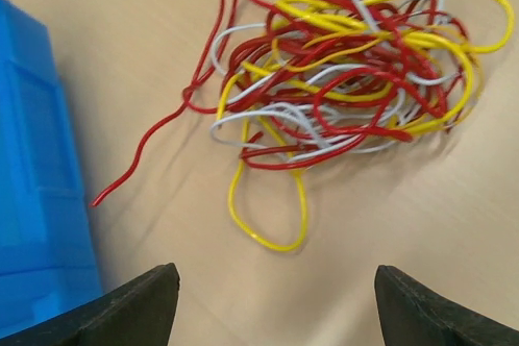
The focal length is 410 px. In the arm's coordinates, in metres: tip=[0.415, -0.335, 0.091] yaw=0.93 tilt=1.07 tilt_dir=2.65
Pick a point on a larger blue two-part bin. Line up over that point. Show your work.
Larger blue two-part bin: at (25, 264)
Spot straight below the gripper: (316, 277)
Error right in the picture ≈ -0.121 m
Error up in the picture ≈ 0.006 m
Picture right, in the arm's axes = (cos(yaw), sin(yaw)) = (cos(0.93), sin(0.93)) = (0.598, 0.802)
Picture up, in the arm's axes = (-sin(yaw), cos(yaw)) = (-0.802, 0.598)
Move = error right × picture right + error up × picture up = -0.121 × (0.598, 0.802) + 0.006 × (-0.802, 0.598) = (-0.077, -0.093) m
New position = tip + move = (0.415, -0.335) + (-0.077, -0.093) = (0.338, -0.428) m
Length of the move = √((-0.077)² + (-0.093)²) = 0.121 m
Lined up to begin with (within 0.02 m)? 0.121 ≥ 0.02, so no
